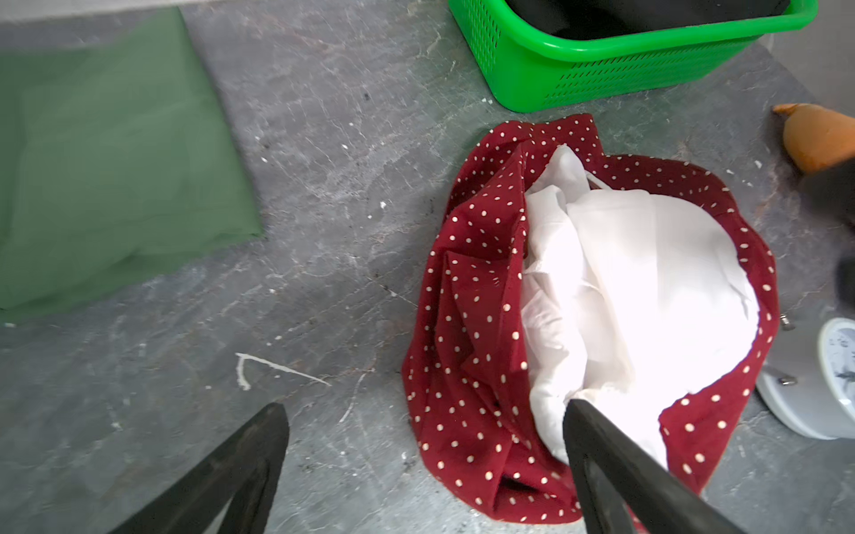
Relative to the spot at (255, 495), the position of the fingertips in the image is higher.
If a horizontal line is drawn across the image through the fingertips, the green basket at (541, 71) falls above it.
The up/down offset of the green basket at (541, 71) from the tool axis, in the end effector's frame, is 10.4 cm up.
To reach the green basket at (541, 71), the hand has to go right.
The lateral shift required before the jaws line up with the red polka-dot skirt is 3.3 cm to the right.
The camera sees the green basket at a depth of 26.8 cm.
